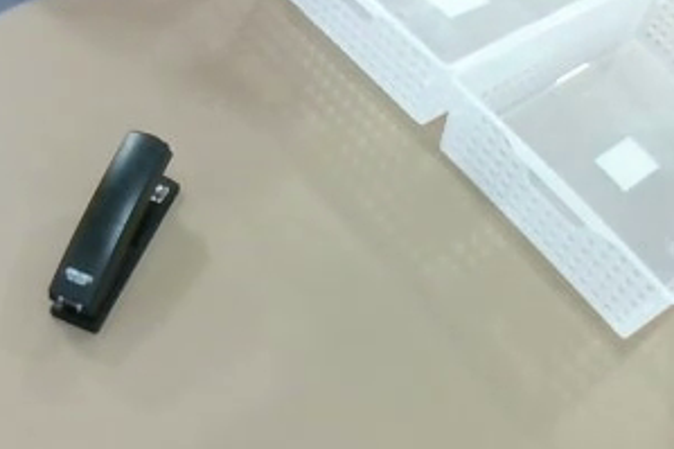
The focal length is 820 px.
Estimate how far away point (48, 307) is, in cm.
48.2
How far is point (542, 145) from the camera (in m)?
0.606
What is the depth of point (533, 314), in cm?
53.2
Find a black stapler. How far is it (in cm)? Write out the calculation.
Location: (131, 199)
Endpoints: (65, 318), (163, 143)
Apparent size = √((163 − 65)² + (318 − 143)²) = 201 px
Actual size ≈ 11.9 cm
Depth = focal length × actual size / apparent size = 820 × 11.9 / 201 = 48.5 cm
